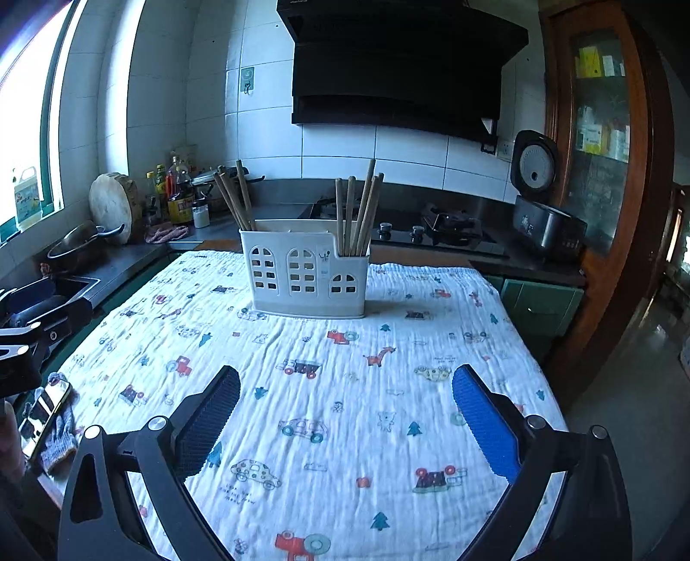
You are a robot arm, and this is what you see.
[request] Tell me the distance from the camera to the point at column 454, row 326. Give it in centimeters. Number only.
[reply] 41.5
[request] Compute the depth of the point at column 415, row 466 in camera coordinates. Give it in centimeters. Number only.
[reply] 21.5
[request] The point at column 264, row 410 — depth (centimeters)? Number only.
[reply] 27.0
